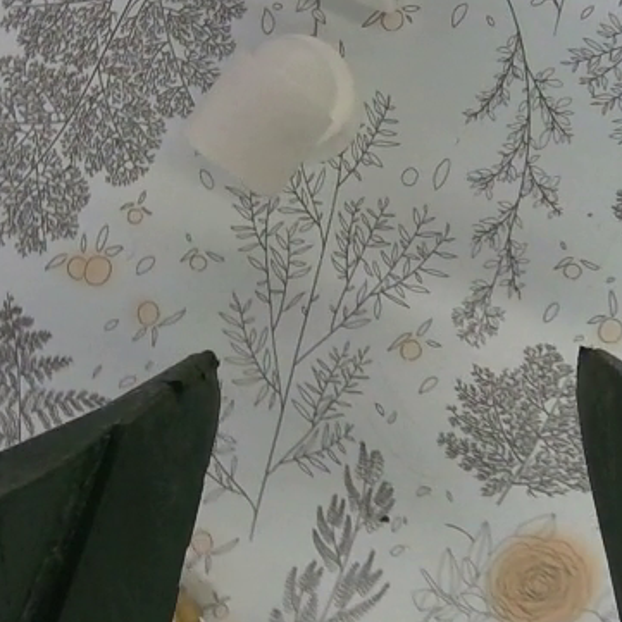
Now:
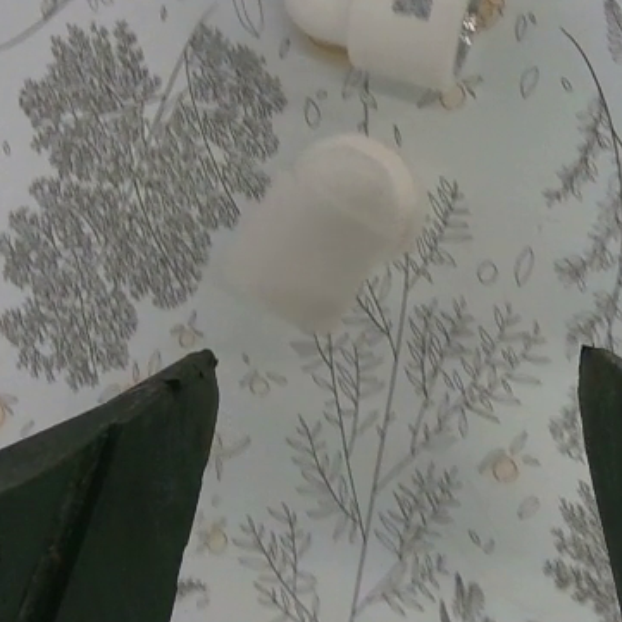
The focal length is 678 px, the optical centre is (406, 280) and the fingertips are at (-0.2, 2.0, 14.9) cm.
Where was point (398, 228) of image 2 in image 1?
[338, 124]
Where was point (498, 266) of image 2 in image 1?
[420, 171]
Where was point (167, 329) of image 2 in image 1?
[118, 206]
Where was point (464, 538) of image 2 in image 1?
[371, 409]
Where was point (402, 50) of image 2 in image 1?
out of view
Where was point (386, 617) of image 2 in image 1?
[296, 477]
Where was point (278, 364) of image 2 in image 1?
[217, 244]
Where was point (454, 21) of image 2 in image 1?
out of view
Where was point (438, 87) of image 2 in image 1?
[381, 7]
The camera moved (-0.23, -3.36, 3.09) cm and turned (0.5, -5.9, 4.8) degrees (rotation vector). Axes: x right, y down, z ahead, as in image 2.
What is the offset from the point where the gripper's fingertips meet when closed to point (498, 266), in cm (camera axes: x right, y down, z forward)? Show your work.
Same point in image 1: (420, 171)
Lens distortion: small
With the camera's turn undone = (420, 171) rotated by (-0.5, 5.9, -4.8) degrees = (481, 173)
Shift in y = 173 - 266 = -93 px
Pixels from centre = 173 - 280 = -107 px
Depth = (focal length * move down - pixels from centre * move ahead) / shift = (678 * (-3.36) - (-107) * 3.09) / (-93) = (-2278.08 - (-330.63)) / (-93) = -1947.45 / (-93) = 20.9 cm
Right of the camera = (x - centre x) * depth / focal length = (498 - 406) * 20.9 / 678 = 2.8 cm
Down from the camera = (y - centre y) * depth / focal length = (266 - 280) * 20.9 / 678 = -0.4 cm
From the fingertips = (right, down, depth) - fingertips = (2.8, -0.4, 20.9) - (-0.2, 2.0, 14.9) = (3.0, -2.4, 6.0) cm
Between the fingers? no
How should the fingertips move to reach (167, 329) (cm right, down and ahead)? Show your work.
Same point in image 1: (118, 206)
Lens distortion: small
With the camera's turn undone = (118, 206) rotated by (-0.5, 5.9, -4.8) degrees = (193, 235)
Shift in y = 235 - 329 = -94 px
Pixels from centre = 235 - 280 = -45 px
Depth = (focal length * move down - pixels from centre * move ahead) / shift = (678 * (-3.36) - (-45) * 3.09) / (-94) = (-2278.08 - (-139.05)) / (-94) = -2139.03 / (-94) = 22.8 cm
Right of the camera = (x - centre x) * depth / focal length = (167 - 406) * 22.8 / 678 = -8.0 cm
Down from the camera = (y - centre y) * depth / focal length = (329 - 280) * 22.8 / 678 = 1.6 cm
From the fingertips = (right, down, depth) - fingertips = (-8.0, 1.6, 22.8) - (-0.2, 2.0, 14.9) = (-7.8, -0.4, 7.9) cm
Between the fingers? no
